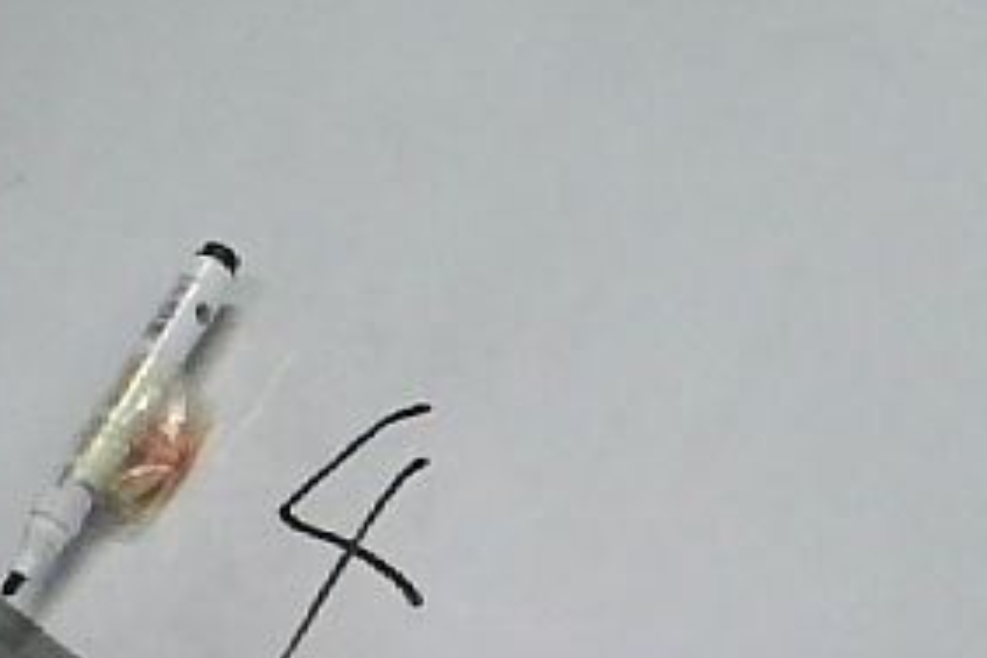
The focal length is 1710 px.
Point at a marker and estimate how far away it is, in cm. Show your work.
Position in the image: (190, 306)
Edges: (6, 597), (228, 249)
Apparent size = sqrt((228 - 6)^2 + (597 - 249)^2) = 413 px
Real size: about 13.0 cm
Distance from the camera = focal length * real size / apparent size = 1710 * 13.0 / 413 = 53.8 cm
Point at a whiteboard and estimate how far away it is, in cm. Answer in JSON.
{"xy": [768, 85], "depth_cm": 48.8}
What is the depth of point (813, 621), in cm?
39.0
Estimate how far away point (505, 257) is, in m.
0.504
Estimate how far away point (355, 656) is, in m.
0.448
